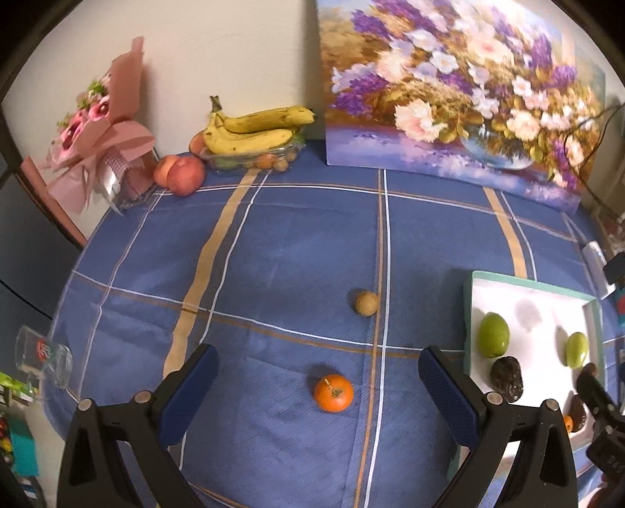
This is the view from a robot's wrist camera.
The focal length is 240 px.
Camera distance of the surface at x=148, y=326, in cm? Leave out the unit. 25.8
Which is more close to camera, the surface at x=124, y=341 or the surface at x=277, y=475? surface at x=277, y=475
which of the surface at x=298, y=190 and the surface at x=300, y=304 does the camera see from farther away surface at x=298, y=190
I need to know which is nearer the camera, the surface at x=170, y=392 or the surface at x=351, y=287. surface at x=170, y=392
